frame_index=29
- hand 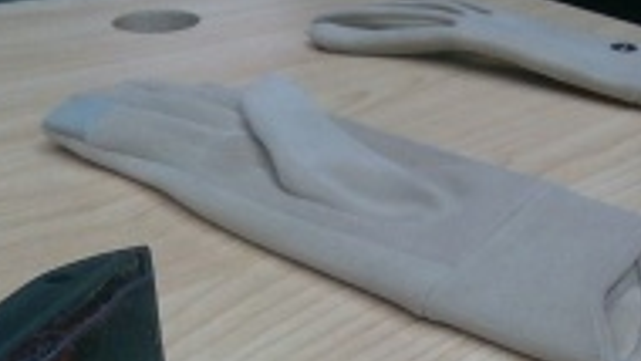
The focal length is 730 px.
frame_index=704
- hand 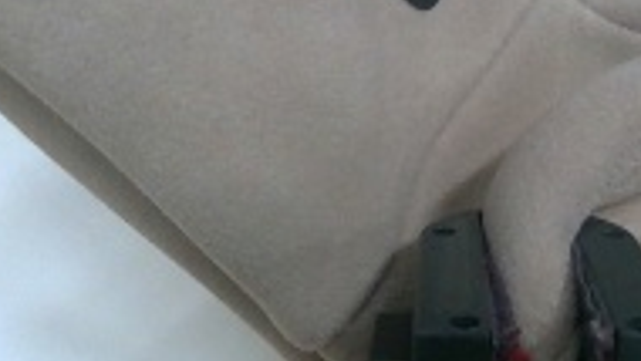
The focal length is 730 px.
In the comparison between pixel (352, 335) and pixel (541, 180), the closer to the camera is pixel (541, 180).
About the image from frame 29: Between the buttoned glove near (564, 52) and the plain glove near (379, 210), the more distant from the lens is the buttoned glove.
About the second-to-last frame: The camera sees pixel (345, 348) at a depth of 19.9 centimeters.
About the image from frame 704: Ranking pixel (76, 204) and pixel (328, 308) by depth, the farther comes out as pixel (76, 204).
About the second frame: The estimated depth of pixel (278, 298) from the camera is 12.4 centimeters.
